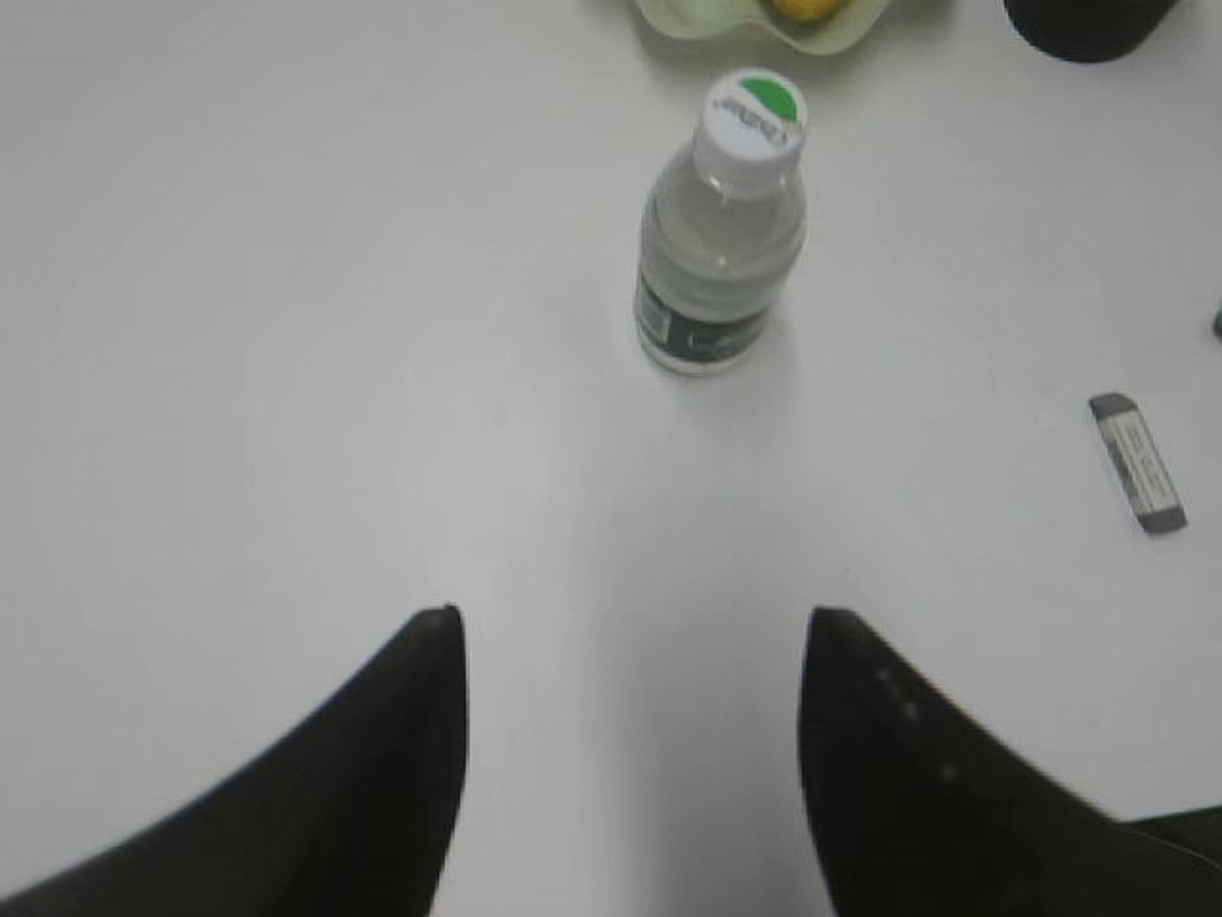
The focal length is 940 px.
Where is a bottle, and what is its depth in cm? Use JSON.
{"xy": [722, 228], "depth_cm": 30.8}
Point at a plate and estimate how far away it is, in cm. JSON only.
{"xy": [680, 27], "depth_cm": 43.5}
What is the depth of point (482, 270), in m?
0.439
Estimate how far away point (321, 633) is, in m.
0.401
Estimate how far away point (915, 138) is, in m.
0.454
